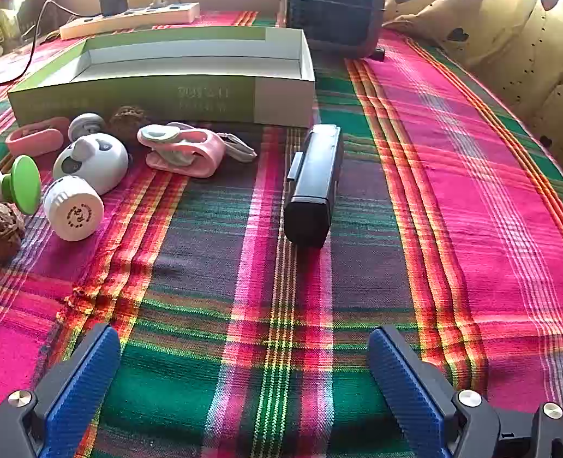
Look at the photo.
[request] I'd like the distance from the camera to the black case located at column 312, row 185.
[reply] 14.1 centimeters.
[request] what depth is the empty box located at column 162, row 81 at
[reply] 19.3 centimeters.
[request] How far from the camera would you say pixel column 36, row 125 is?
[reply] 18.4 centimeters.
[request] Depth of pixel column 364, row 358 from the viewer?
[reply] 11.5 centimeters.
